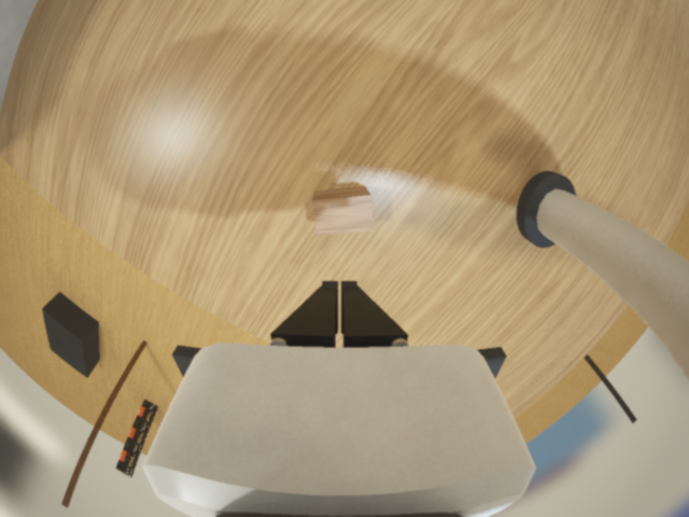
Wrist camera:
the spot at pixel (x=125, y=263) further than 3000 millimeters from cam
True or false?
False.

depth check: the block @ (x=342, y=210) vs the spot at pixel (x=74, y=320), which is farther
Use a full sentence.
Between the block @ (x=342, y=210) and the spot at pixel (x=74, y=320), the object deeper in the scene is the spot at pixel (x=74, y=320).

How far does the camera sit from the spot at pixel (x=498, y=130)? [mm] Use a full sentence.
In this image, the depth of the spot at pixel (x=498, y=130) is roughly 224 millimeters.

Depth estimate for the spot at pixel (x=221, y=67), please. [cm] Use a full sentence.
Looking through the camera, the spot at pixel (x=221, y=67) is about 18.4 centimeters away.

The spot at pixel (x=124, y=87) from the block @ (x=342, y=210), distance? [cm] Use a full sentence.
Going straight from the spot at pixel (x=124, y=87) to the block @ (x=342, y=210) covers 25.9 centimeters.

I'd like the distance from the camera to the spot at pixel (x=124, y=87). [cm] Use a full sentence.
The distance between the lens and the spot at pixel (x=124, y=87) is 17.5 centimeters.

